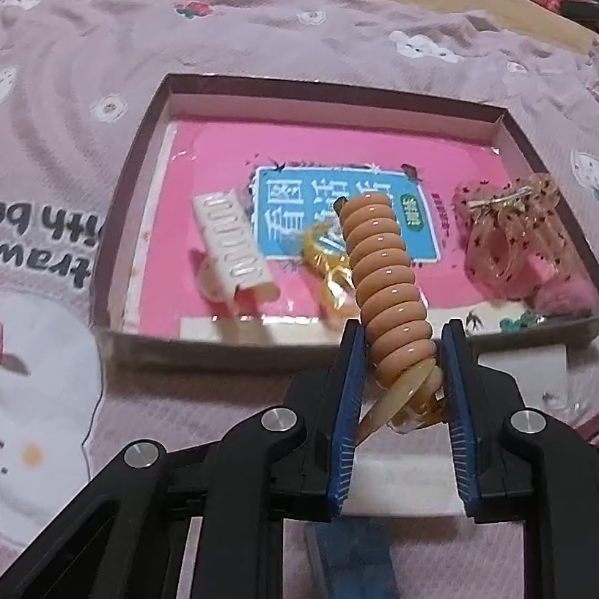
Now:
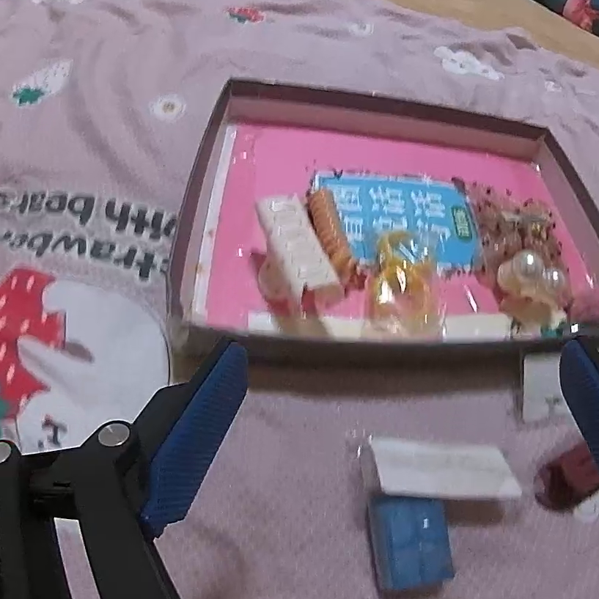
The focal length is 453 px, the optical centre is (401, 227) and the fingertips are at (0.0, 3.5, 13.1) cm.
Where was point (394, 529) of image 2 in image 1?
[329, 551]
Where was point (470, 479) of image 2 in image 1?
[415, 495]
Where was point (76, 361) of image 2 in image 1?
[12, 374]
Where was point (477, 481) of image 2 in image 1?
[423, 496]
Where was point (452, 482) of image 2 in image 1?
[394, 499]
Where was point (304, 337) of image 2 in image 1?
[232, 342]
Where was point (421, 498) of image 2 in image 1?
[360, 517]
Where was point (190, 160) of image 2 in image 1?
[122, 161]
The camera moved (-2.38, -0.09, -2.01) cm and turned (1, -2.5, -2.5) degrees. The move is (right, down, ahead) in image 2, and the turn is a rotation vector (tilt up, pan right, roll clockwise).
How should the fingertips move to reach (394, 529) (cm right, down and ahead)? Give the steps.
In image 1: (329, 551)
Lens distortion: too large to triangulate
Depth ≈ 16.0 cm
Right of the camera ≈ -0.3 cm
Down from the camera ≈ 12.8 cm
From the fingertips = (right, down, depth) − fingertips = (-0.3, 12.8, 16.0) − (0.0, 3.5, 13.1) = (-0.3, 9.3, 2.9) cm
Between the fingers? no
